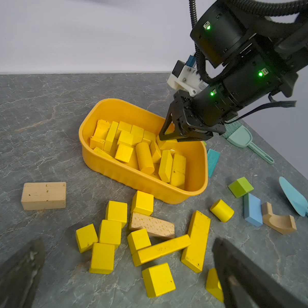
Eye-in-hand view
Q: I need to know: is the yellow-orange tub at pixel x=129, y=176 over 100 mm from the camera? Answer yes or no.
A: Yes
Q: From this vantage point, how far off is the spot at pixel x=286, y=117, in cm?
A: 61.6 cm
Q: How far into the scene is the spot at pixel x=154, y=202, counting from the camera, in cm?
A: 33.5 cm
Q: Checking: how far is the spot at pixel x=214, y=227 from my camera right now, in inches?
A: 14.0 in
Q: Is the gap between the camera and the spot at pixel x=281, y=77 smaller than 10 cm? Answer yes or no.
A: No
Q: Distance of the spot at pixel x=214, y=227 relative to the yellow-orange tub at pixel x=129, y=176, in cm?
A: 19.1 cm
